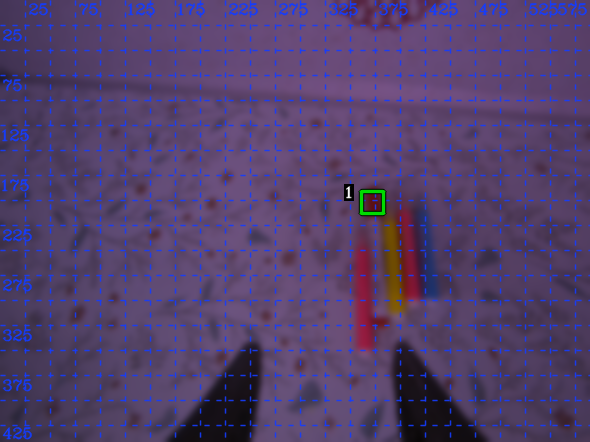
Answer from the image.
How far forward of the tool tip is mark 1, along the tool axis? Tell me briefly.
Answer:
I'd say 8.0 inches.
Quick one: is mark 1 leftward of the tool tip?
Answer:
Nope
